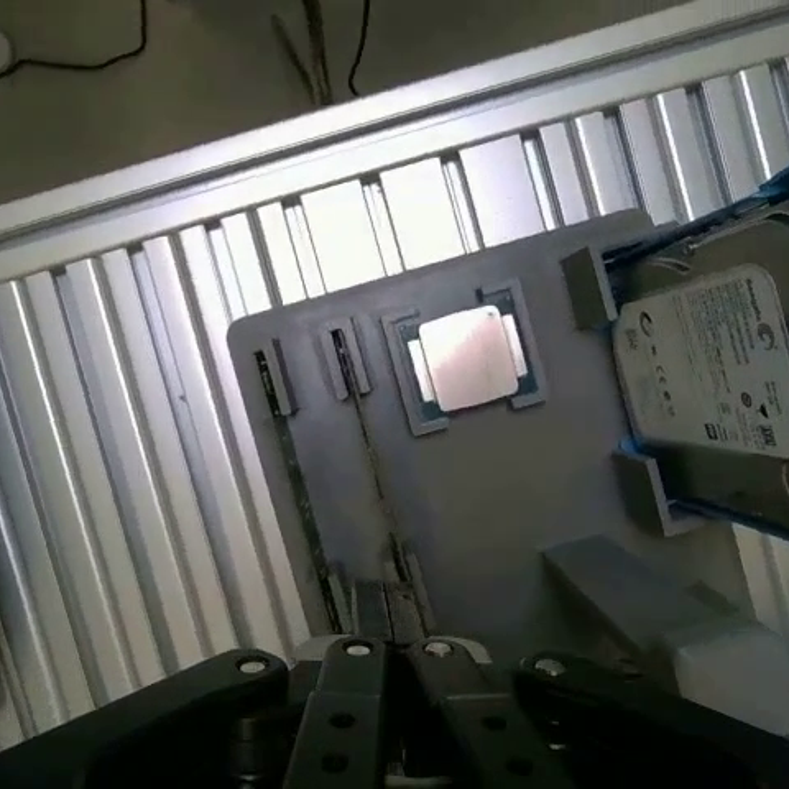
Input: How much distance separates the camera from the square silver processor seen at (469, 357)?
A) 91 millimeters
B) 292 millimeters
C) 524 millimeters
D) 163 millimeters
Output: B) 292 millimeters
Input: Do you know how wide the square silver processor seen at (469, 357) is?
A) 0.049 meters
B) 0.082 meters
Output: A) 0.049 meters
